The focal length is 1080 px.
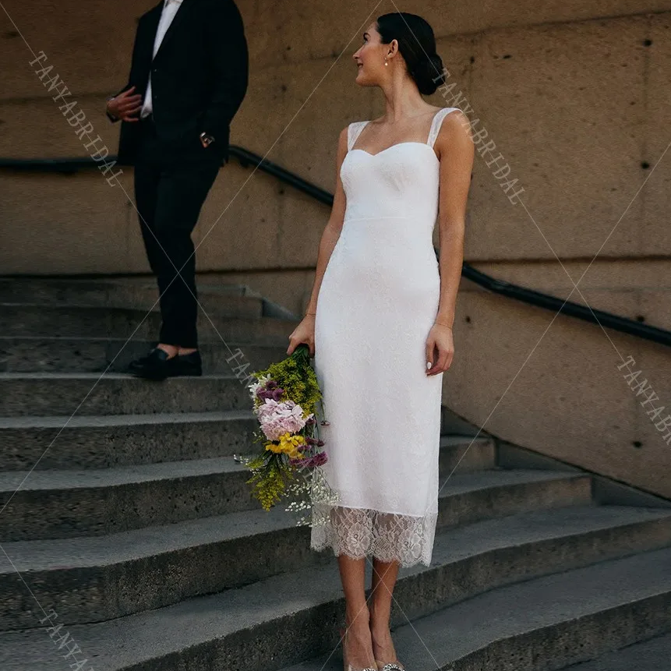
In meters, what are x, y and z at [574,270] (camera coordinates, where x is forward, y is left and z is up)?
(5.68, -1.26, 0.34)

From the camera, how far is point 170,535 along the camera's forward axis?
347cm

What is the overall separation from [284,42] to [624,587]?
3.92 metres

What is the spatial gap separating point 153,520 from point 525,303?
9.44 feet

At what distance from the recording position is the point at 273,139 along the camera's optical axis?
676 cm

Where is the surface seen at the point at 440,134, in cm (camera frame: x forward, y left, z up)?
(320, -31, 60)

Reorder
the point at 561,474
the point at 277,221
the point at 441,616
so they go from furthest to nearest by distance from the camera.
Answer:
the point at 277,221 → the point at 561,474 → the point at 441,616

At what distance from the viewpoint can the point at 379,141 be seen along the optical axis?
3307mm

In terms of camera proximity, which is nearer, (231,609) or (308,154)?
(231,609)

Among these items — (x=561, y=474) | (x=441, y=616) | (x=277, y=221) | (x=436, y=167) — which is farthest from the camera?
(x=277, y=221)

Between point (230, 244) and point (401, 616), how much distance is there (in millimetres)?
3604

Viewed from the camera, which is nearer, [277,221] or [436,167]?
[436,167]

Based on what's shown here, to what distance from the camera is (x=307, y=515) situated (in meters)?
4.06

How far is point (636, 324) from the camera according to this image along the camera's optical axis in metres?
5.41

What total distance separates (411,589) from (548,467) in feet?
6.99

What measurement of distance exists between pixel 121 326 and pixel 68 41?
2941 millimetres

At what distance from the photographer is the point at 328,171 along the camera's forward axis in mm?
6503

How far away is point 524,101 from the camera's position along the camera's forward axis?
588 cm

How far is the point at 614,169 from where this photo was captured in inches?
221

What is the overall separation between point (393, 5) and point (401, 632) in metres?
3.93

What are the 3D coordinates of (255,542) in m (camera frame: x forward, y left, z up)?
(3.60, 0.27, -0.69)

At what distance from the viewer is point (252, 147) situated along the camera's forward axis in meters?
6.85
